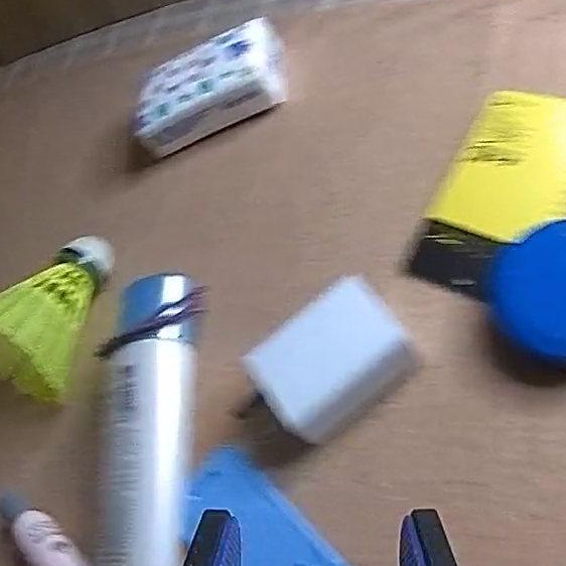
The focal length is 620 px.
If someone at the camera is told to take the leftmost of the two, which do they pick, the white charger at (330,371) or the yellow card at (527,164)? The white charger.
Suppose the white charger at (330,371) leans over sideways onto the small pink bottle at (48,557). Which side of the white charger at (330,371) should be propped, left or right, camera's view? Left.
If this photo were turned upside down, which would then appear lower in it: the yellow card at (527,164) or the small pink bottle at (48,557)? The yellow card.
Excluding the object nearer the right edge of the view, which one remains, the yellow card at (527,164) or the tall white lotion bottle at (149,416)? The tall white lotion bottle.
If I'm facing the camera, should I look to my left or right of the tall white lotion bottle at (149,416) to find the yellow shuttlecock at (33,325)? Right.
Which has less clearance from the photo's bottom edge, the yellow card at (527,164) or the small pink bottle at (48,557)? The small pink bottle.
